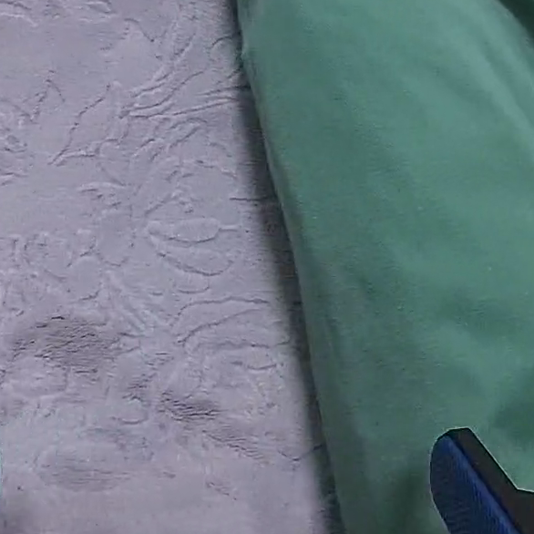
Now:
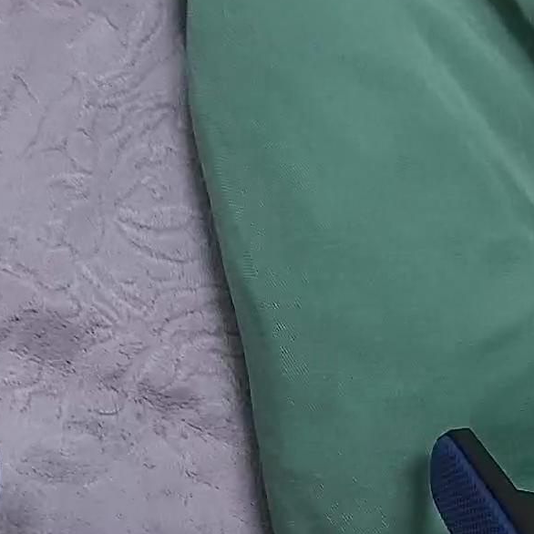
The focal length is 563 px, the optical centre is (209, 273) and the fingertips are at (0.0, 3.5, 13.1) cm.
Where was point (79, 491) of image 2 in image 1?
[99, 498]
